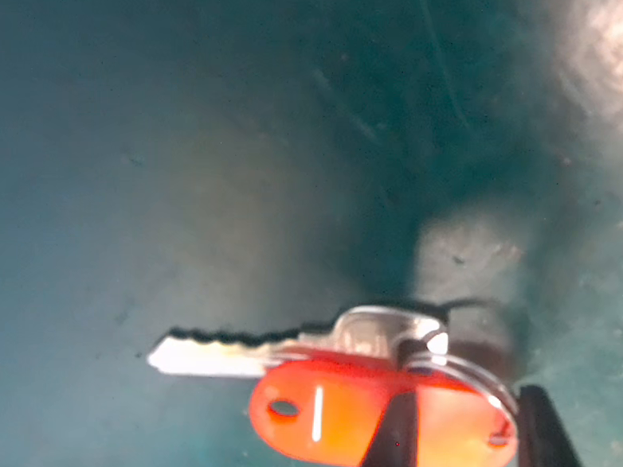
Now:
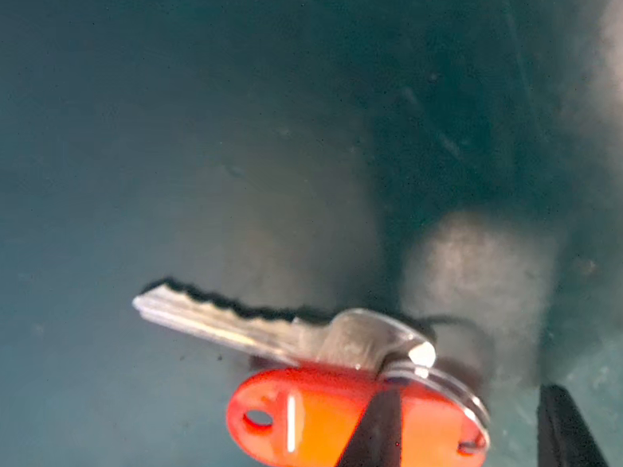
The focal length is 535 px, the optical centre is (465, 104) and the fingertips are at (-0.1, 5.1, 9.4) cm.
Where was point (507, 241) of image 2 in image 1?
[431, 226]
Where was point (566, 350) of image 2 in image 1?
[498, 333]
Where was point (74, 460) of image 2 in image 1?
out of view
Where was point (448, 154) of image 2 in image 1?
[365, 138]
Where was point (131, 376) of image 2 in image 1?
[47, 377]
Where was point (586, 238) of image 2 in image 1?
[512, 222]
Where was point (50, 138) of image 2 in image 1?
out of view
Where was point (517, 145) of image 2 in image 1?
[436, 128]
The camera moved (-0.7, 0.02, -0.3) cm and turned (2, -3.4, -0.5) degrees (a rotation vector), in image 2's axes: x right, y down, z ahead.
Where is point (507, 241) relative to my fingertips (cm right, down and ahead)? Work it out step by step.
Same point in image 1: (431, 226)
Lens distortion: small
Corrected for the turn = (431, 226) rotated by (-2, 3.4, 0.5) degrees = (461, 245)
Shift in x = 461 − 507 = -46 px
Pixels from centre = 461 − 465 = -4 px
Depth = (focal length × move right − pixels from centre × move ahead) ÷ shift = (535 × (-0.7) − (-4) × (-0.3)) ÷ (-46) = (-374.5 − 1.2) ÷ (-46) = -375.7 ÷ (-46) = 8.2 cm
Right of the camera ≈ 0.6 cm
Down from the camera ≈ 1.9 cm
From the fingertips = (right, down, depth) − fingertips = (0.6, 1.9, 8.2) − (-0.1, 5.1, 9.4) = (0.7, -3.2, -1.2) cm
Is that point where the fingertips would close? no
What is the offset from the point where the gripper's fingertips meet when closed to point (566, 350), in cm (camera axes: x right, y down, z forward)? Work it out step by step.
Same point in image 1: (498, 333)
Lens distortion: small
Corrected for the turn = (498, 333) rotated by (-2, 3.4, 0.5) degrees = (529, 357)
Shift in x = 529 − 566 = -37 px
Pixels from centre = 529 − 465 = 64 px
Depth = (focal length × move right − pixels from centre × move ahead) ÷ shift = (535 × (-0.7) − 64 × (-0.3)) ÷ (-37) = (-374.5 − (-19.2)) ÷ (-37) = -355.3 ÷ (-37) = 9.6 cm
Right of the camera ≈ 1.8 cm
Down from the camera ≈ 4.1 cm
From the fingertips = (right, down, depth) − fingertips = (1.8, 4.1, 9.6) − (-0.1, 5.1, 9.4) = (1.9, -1.0, 0.2) cm
Is that point where the fingertips would close? maybe
